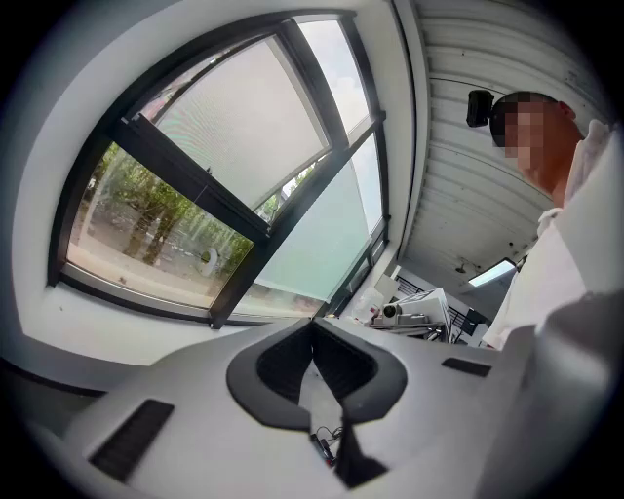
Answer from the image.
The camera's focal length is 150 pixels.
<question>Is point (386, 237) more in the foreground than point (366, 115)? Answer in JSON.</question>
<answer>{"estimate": false}</answer>
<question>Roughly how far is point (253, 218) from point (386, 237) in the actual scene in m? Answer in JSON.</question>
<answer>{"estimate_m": 3.128}</answer>
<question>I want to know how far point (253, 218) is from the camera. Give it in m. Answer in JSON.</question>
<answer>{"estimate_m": 0.706}</answer>
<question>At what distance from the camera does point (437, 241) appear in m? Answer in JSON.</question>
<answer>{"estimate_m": 2.313}</answer>
